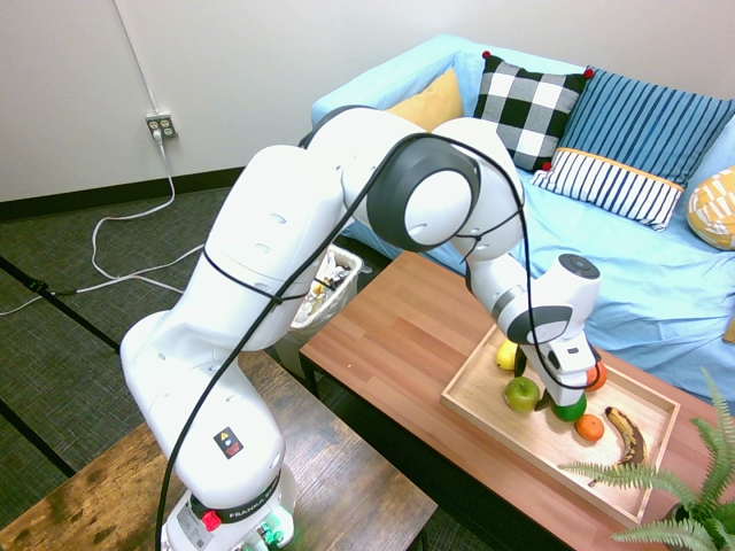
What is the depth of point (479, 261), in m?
0.56
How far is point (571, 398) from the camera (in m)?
0.78
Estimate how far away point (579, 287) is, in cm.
68.9
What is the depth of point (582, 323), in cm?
75.2
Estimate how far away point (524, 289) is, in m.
0.70
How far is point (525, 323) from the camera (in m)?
0.68
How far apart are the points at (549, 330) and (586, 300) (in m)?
0.08
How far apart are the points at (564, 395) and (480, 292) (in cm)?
23.2
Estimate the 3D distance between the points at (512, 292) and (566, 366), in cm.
16.4
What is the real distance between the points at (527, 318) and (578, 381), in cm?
18.0
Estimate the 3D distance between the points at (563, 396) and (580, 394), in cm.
2.9
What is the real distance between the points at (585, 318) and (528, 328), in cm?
13.2
